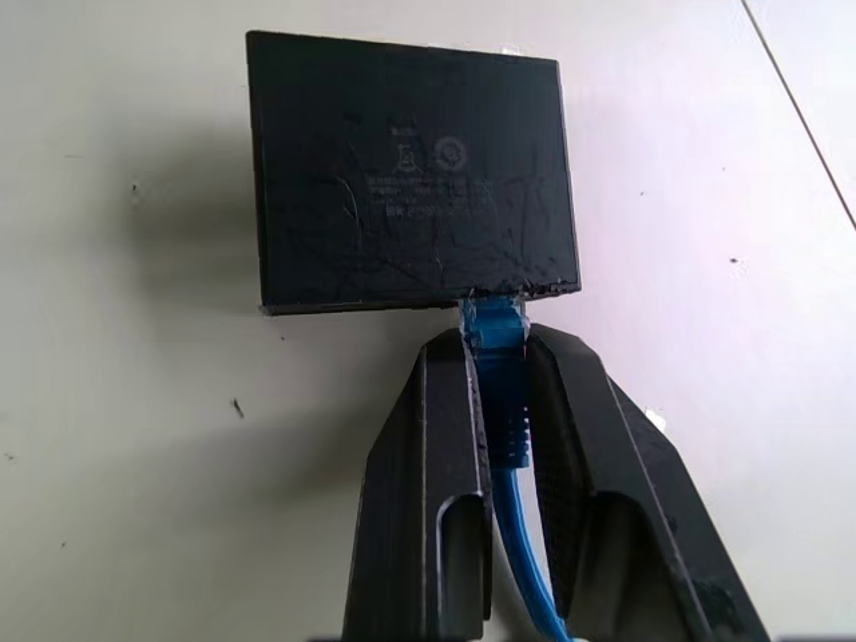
Could you tell me whether the small black box would fit into a gap 3.4 centimeters wide? True or false? false
Looking at this photo, what's the depth of the small black box? No need to be exact. Tell me briefly. Roughly 9 centimeters from the viewpoint.
